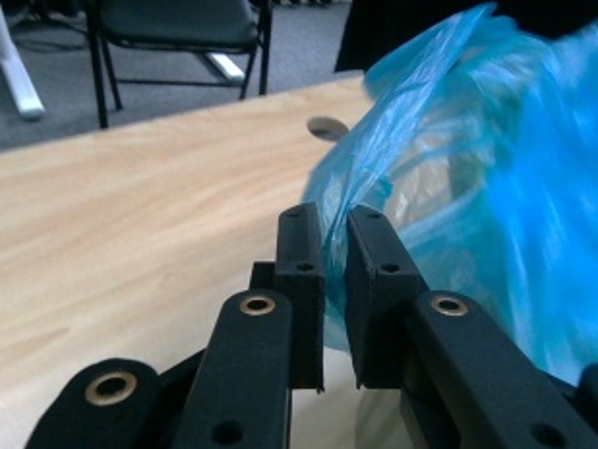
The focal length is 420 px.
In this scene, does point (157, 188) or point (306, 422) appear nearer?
point (306, 422)

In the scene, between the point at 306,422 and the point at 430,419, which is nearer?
the point at 430,419

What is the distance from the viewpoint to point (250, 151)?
16.94 inches

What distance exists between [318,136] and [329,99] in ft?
0.285

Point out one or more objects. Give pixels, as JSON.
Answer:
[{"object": "bag", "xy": [537, 188]}]

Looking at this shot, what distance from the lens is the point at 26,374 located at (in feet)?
0.798

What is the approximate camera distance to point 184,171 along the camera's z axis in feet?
1.284

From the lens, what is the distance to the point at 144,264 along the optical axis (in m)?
0.312

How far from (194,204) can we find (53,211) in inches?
4.38

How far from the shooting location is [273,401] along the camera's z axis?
53 mm

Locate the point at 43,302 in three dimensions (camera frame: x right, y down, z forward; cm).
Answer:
(-17.1, 5.3, 27.6)

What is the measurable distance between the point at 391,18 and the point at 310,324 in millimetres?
1504

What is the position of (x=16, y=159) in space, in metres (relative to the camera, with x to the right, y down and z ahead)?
(-0.248, -0.057, 0.361)

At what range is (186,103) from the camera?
5.141ft

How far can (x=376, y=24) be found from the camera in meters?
1.436

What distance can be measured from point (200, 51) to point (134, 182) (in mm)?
773

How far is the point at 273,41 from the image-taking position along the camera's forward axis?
2098 millimetres

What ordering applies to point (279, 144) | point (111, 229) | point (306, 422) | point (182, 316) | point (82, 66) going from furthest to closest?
1. point (82, 66)
2. point (279, 144)
3. point (111, 229)
4. point (182, 316)
5. point (306, 422)
